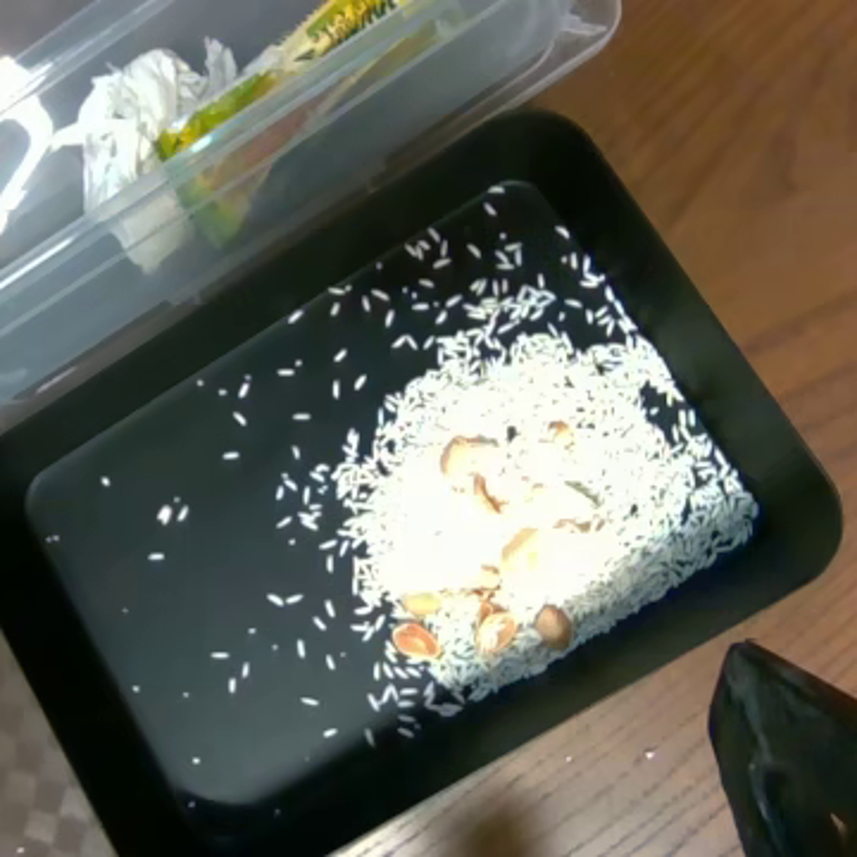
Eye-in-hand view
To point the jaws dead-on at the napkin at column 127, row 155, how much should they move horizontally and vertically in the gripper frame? left: 0.075 m, up: 0.043 m
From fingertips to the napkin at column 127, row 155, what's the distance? 0.251 m
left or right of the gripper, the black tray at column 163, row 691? left
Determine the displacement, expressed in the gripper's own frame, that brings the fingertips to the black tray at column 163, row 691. left: 0.064 m, down: 0.153 m, forward: 0.164 m
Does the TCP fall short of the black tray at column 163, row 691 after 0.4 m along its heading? no
